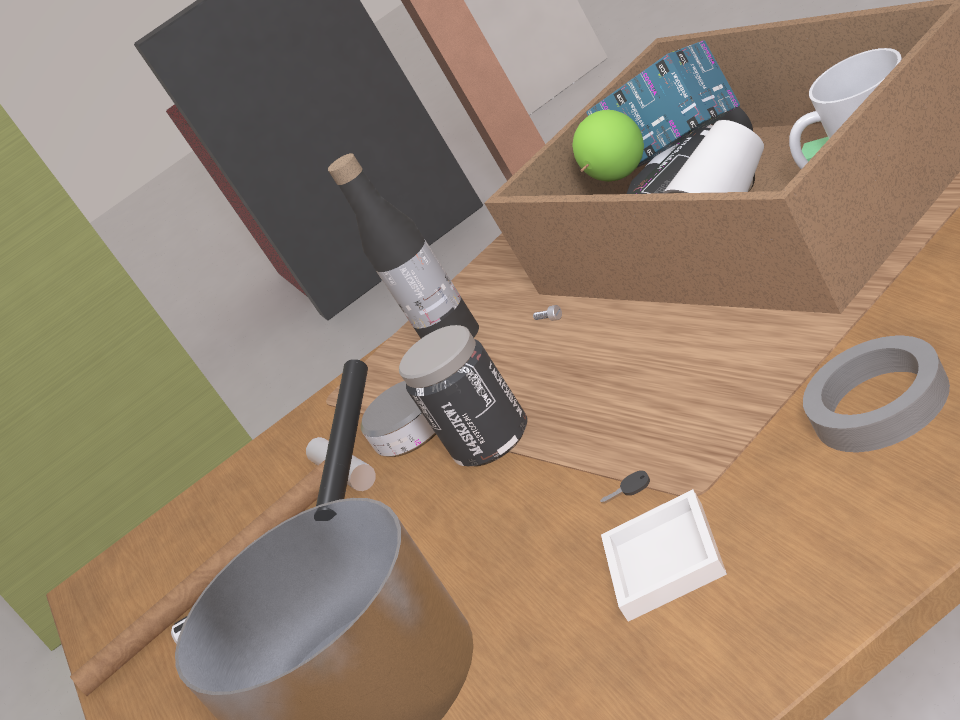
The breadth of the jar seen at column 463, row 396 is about 0.08 m.
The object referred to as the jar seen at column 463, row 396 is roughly 0.13 m long.
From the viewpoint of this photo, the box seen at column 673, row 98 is 1.47 m away.
